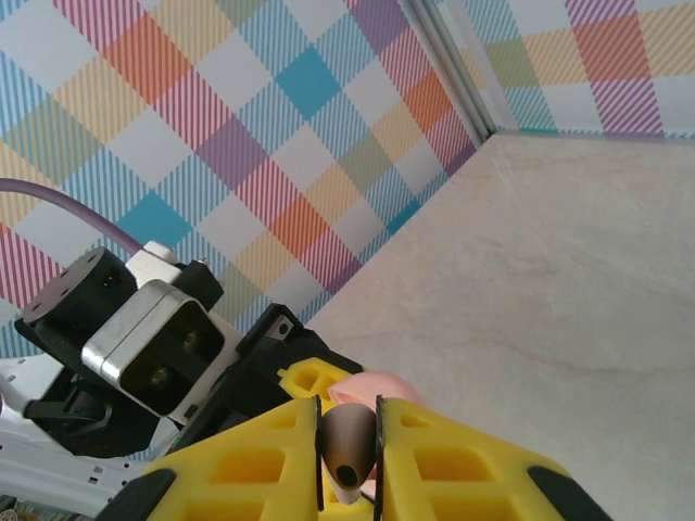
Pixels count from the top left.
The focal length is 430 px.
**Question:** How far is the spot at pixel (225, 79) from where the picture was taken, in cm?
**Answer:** 65.4 centimetres

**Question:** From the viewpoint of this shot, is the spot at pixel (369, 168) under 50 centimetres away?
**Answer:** no

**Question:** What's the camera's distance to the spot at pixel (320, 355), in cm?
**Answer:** 19.9 centimetres

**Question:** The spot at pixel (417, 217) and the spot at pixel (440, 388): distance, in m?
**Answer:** 0.364 metres

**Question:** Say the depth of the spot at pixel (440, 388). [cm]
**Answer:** 51.6 centimetres

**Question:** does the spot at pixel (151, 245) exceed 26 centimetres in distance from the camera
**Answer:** no

